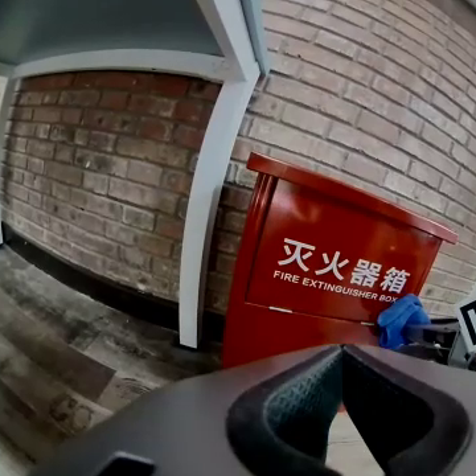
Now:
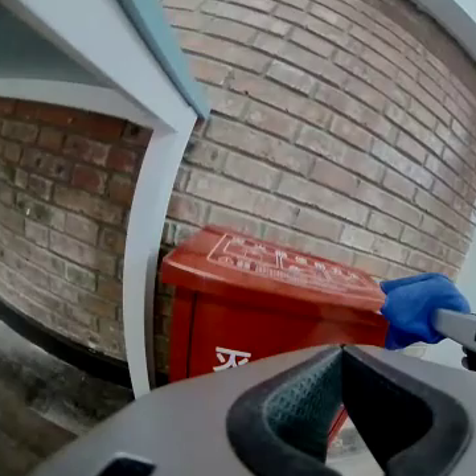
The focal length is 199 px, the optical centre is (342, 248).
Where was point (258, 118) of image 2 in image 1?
[311, 76]
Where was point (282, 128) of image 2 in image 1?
[331, 85]
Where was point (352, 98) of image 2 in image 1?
[390, 61]
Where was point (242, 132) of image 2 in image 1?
[297, 88]
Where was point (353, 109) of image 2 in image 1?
[392, 70]
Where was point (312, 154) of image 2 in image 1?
[358, 106]
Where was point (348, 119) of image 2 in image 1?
[388, 79]
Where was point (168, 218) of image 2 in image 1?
[232, 159]
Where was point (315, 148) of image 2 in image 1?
[360, 102]
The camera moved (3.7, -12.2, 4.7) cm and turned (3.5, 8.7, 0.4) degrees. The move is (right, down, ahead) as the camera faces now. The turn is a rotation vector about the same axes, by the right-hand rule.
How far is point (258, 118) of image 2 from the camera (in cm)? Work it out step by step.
Same point in image 1: (311, 76)
Lens distortion: too large to triangulate
Depth ≈ 36.6 cm
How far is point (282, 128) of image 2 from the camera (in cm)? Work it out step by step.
Same point in image 1: (331, 85)
Lens distortion: too large to triangulate
Depth ≈ 39.1 cm
